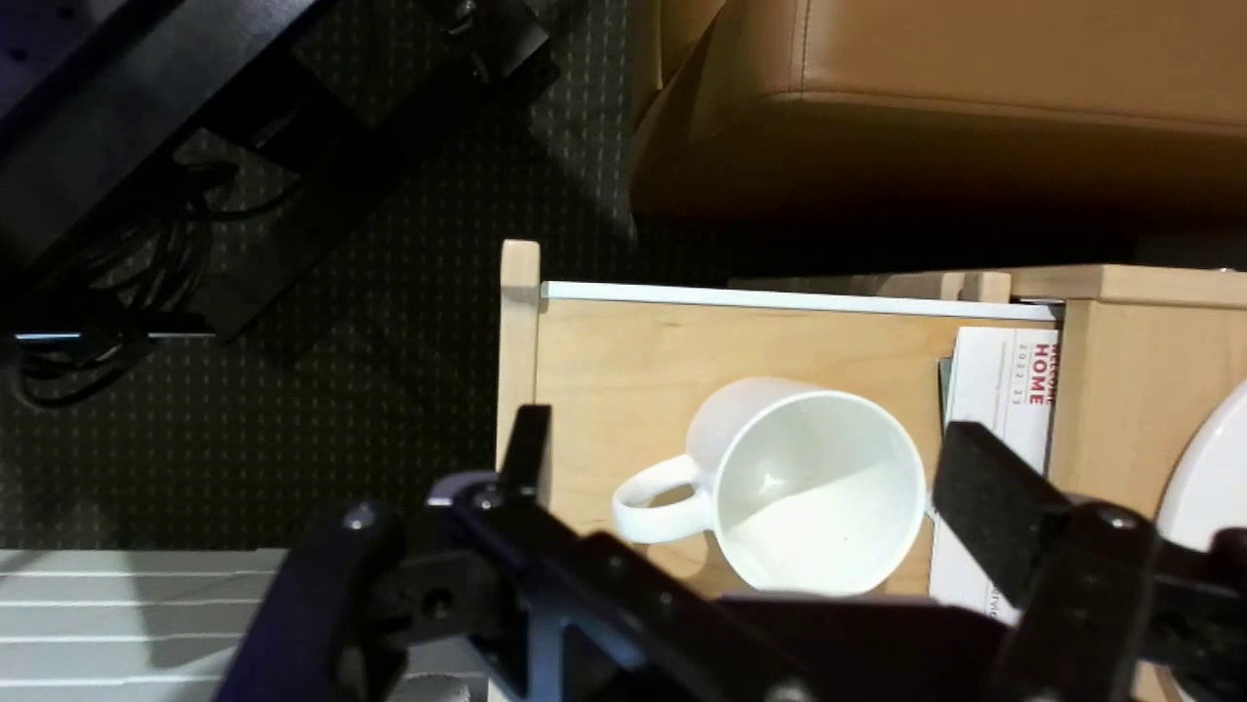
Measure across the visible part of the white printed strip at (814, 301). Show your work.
Real size ≈ 29.1 cm
Edges: (541, 289), (1061, 313)
Apparent size = √((1061 − 541)² + (313 − 289)²) = 521 px
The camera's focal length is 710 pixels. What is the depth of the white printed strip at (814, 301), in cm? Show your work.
Depth = focal length × real size ÷ apparent size = 710 × 29.1 ÷ 521 = 39.7 cm
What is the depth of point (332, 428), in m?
1.057
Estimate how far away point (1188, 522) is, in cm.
38.1
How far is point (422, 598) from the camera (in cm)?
11.1
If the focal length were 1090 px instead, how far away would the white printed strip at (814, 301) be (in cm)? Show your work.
Depth = focal length × real size ÷ apparent size = 1090 × 29.1 ÷ 521 = 60.9 cm
